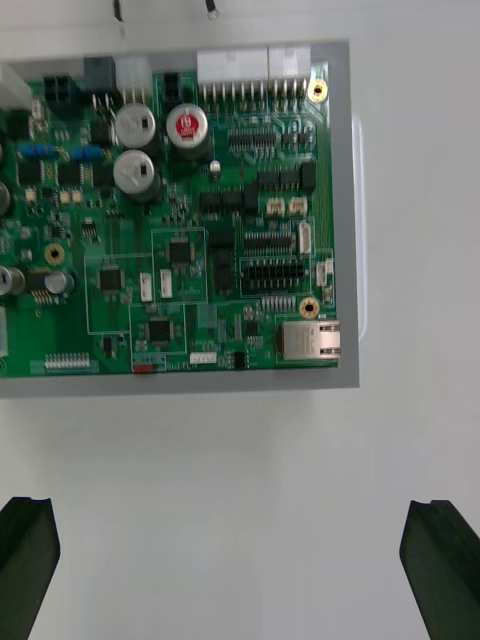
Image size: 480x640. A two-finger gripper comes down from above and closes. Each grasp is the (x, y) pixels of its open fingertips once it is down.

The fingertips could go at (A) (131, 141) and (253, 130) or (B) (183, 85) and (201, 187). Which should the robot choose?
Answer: B

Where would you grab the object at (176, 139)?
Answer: [[190, 201], [193, 71]]

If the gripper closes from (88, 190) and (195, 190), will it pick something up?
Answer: Yes

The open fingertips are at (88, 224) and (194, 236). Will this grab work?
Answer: No

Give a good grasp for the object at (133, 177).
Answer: [[125, 245], [157, 70]]

